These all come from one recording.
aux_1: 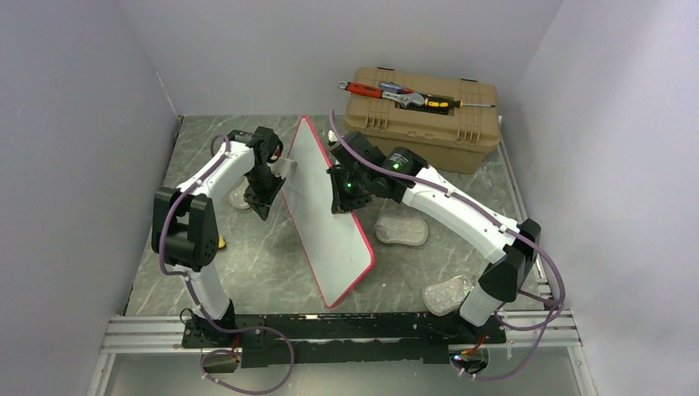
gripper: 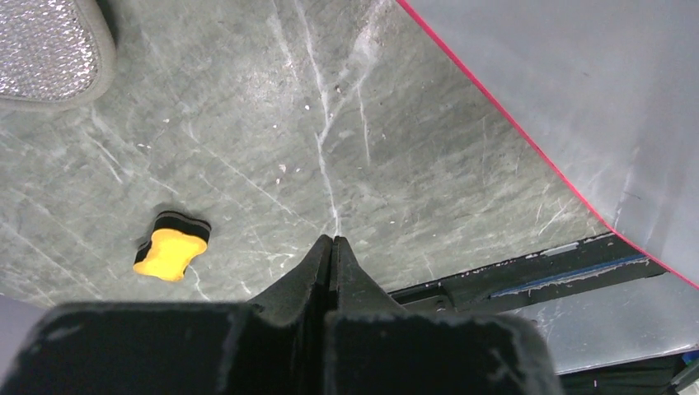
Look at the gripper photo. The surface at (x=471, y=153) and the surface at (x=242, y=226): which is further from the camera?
the surface at (x=242, y=226)
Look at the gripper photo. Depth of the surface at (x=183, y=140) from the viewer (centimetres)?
20.8cm
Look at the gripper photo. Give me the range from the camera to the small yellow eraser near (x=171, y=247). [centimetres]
25.7cm
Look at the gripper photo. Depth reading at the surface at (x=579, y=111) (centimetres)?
20.9cm
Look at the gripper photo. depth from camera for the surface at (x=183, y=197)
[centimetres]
24.5cm
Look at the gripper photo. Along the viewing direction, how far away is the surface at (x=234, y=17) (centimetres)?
15.9cm
